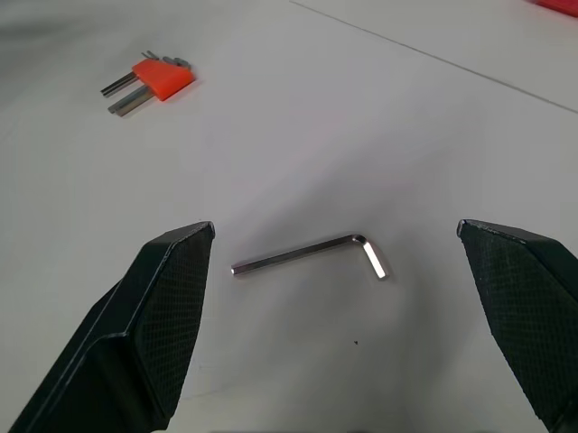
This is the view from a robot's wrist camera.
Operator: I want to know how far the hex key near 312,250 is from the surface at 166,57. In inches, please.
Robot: 7.9 in
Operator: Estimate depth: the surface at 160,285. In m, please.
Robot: 0.067 m
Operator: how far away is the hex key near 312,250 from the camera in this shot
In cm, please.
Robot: 16.8 cm
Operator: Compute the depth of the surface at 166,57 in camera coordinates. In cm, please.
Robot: 27.2 cm
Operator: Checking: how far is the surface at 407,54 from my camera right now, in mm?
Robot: 261 mm
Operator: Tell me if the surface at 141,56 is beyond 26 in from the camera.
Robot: nope
